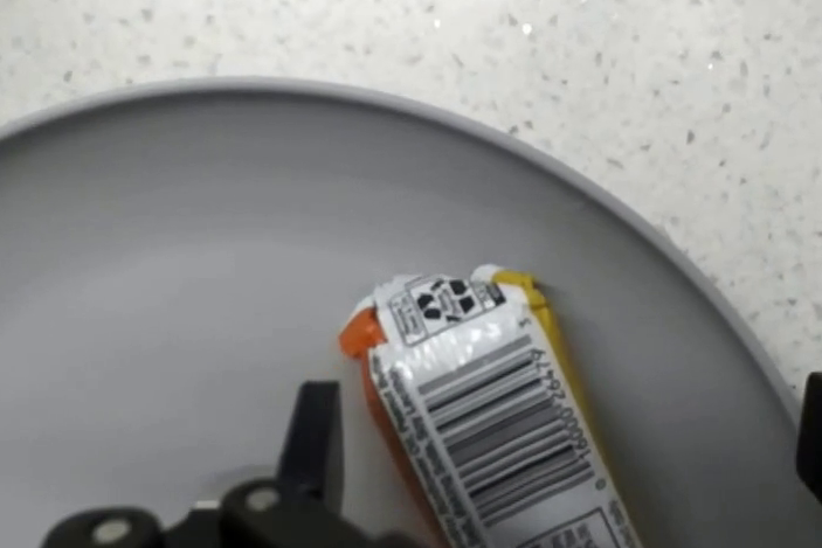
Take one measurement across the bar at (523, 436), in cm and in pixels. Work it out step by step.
Real size ≈ 3.8 cm
Edge pixels: (414, 480), (588, 411)
Size in the image = √((588 − 414)² + (480 − 411)²) = 187 px
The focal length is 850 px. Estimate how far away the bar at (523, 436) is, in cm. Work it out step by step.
Depth = focal length × real size ÷ size in the image = 850 × 3.8 ÷ 187 = 17.3 cm
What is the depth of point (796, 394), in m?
0.194
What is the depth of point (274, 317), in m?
0.193
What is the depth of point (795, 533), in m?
0.189
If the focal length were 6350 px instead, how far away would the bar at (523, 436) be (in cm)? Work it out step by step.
Depth = focal length × real size ÷ size in the image = 6350 × 3.8 ÷ 187 = 129.0 cm
